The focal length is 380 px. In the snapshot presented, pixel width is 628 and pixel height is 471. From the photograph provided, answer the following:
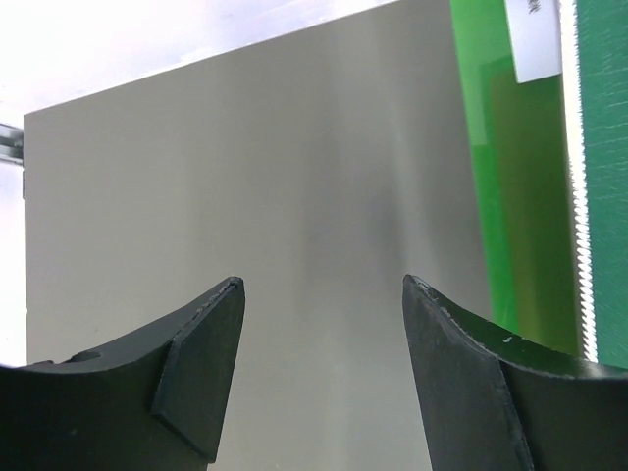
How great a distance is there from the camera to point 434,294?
0.12m

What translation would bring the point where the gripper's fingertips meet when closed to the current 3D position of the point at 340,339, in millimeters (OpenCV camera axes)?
(12, 39, 68)

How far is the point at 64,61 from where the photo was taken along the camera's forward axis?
258 mm

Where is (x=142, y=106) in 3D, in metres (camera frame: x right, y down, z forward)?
(-0.130, -0.095, 0.279)

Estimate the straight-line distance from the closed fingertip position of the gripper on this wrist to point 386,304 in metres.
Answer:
0.07

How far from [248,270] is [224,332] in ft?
0.40

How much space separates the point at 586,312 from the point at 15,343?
0.46m

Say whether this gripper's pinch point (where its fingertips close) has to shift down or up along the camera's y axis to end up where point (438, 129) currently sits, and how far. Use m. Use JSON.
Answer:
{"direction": "up", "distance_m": 0.075}

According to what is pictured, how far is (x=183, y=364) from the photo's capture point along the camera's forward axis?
3.48 inches

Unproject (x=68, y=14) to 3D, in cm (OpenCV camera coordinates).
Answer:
(-14.1, -12.4, 21.3)

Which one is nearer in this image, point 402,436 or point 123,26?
point 402,436

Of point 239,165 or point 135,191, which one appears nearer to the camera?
point 239,165

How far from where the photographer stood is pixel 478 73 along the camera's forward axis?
19.3 centimetres

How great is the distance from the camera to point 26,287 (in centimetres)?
32.6

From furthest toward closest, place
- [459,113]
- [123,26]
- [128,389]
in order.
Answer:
1. [123,26]
2. [459,113]
3. [128,389]

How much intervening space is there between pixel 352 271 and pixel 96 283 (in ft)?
0.68

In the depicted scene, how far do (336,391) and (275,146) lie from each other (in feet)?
0.49

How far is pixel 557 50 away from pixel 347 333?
0.577 ft

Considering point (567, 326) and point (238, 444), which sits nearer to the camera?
point (567, 326)

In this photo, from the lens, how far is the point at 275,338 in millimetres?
234

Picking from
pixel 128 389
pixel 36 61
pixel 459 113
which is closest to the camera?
pixel 128 389

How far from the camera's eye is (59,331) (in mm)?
308

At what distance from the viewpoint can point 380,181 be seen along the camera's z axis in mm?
211

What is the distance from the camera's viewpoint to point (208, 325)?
105mm

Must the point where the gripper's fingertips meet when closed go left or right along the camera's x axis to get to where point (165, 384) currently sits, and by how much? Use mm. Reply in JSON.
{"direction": "left", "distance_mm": 33}

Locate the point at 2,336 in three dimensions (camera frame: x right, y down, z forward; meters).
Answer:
(-0.301, 0.095, 0.361)

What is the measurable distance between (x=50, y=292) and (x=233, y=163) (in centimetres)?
20.2
